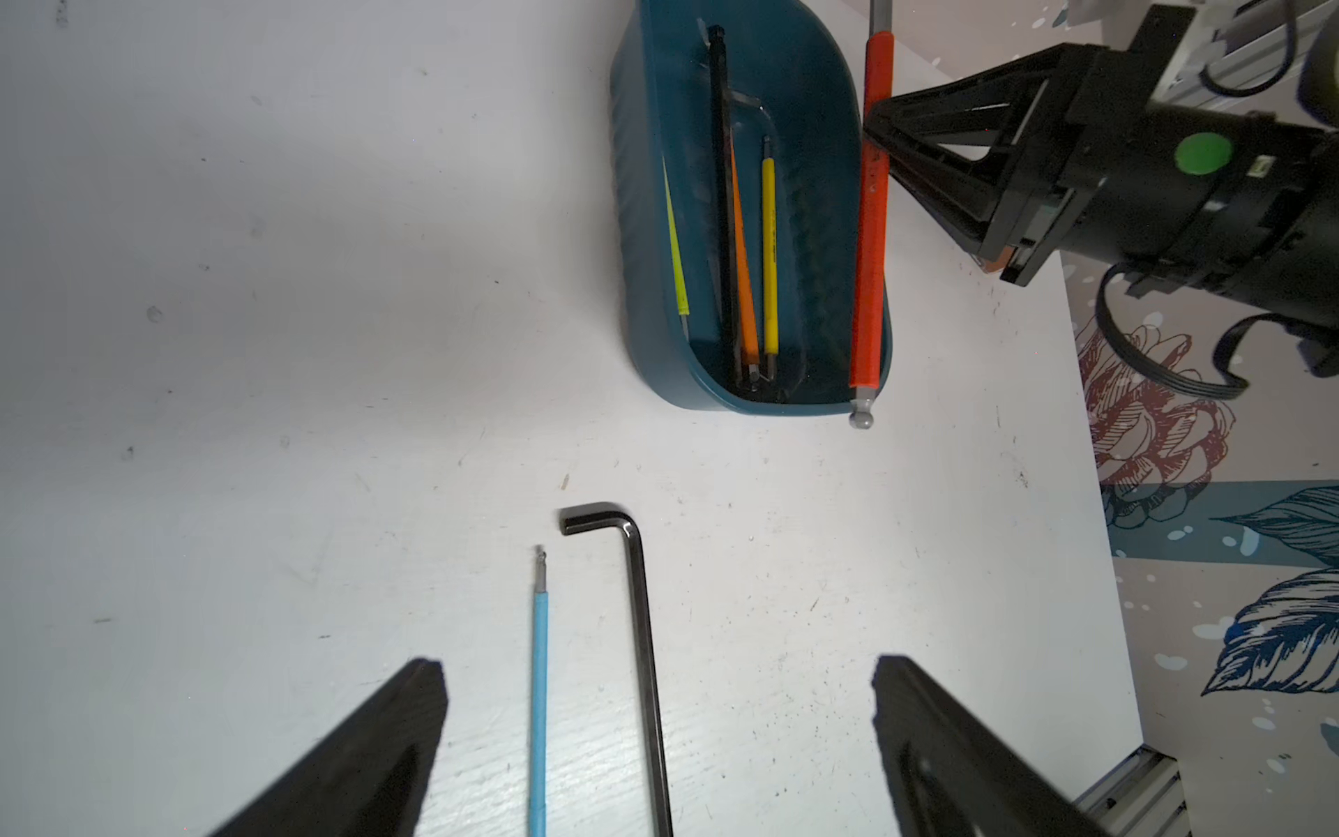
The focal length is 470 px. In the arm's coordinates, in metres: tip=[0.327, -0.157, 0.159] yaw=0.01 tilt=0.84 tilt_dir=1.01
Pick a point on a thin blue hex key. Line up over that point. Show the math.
Thin blue hex key: at (540, 689)
Where the gripper would land: (499, 587)
Error right in the image ~ 0.021 m
Error up in the image ~ -0.043 m
Image right, in the arm's axes = (cos(yaw), sin(yaw)) = (cos(0.01), sin(0.01)) = (1.000, 0.010)
Image up, in the arm's axes = (-sin(yaw), cos(yaw)) = (-0.010, 1.000)
Move = error right * image right + error up * image up = 0.021 * (1.000, 0.010) + (-0.043) * (-0.010, 1.000) = (0.021, -0.043) m
New position = tip + move = (0.327, -0.157) + (0.021, -0.043) = (0.348, -0.200) m
Length of the move = sqrt(0.021**2 + (-0.043)**2) = 0.048 m
Lined up to begin with (within 0.02 m)? 0.048 >= 0.02, so no
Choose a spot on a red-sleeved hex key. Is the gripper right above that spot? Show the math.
Red-sleeved hex key: at (870, 253)
Where the gripper would land: (499, 587)
Error right in the image ~ 0.142 m
Error up in the image ~ 0.147 m
Image right, in the arm's axes = (cos(yaw), sin(yaw)) = (cos(0.01), sin(0.01)) = (1.000, 0.010)
Image up, in the arm's axes = (-sin(yaw), cos(yaw)) = (-0.010, 1.000)
Move = error right * image right + error up * image up = 0.142 * (1.000, 0.010) + 0.147 * (-0.010, 1.000) = (0.141, 0.148) m
New position = tip + move = (0.327, -0.157) + (0.141, 0.148) = (0.468, -0.009) m
Length of the move = sqrt(0.141**2 + 0.148**2) = 0.204 m
Lined up (within 0.02 m)? 0.204 >= 0.02, so no
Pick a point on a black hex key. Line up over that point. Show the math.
Black hex key: at (645, 652)
Where the gripper would land: (499, 587)
Error right in the image ~ 0.075 m
Error up in the image ~ -0.036 m
Image right, in the arm's axes = (cos(yaw), sin(yaw)) = (cos(0.01), sin(0.01)) = (1.000, 0.010)
Image up, in the arm's axes = (-sin(yaw), cos(yaw)) = (-0.010, 1.000)
Move = error right * image right + error up * image up = 0.075 * (1.000, 0.010) + (-0.036) * (-0.010, 1.000) = (0.075, -0.035) m
New position = tip + move = (0.327, -0.157) + (0.075, -0.035) = (0.402, -0.192) m
Length of the move = sqrt(0.075**2 + (-0.035)**2) = 0.083 m
Lined up to begin with (within 0.02 m)? 0.083 >= 0.02, so no
